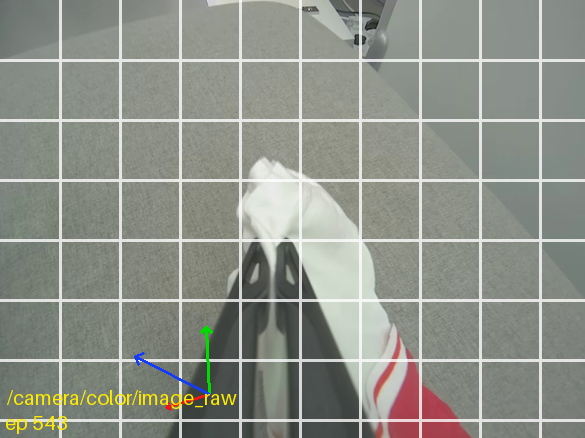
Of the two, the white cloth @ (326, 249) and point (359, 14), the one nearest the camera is the white cloth @ (326, 249).
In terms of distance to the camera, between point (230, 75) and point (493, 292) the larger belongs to point (230, 75).
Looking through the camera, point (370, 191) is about 26.2 centimetres away.
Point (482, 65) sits 45.8 centimetres from the camera.
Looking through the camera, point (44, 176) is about 23.6 centimetres away.
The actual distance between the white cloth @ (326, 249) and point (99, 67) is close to 34.9 centimetres.
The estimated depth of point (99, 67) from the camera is 30.9 centimetres.
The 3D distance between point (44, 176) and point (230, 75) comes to 20.7 centimetres.
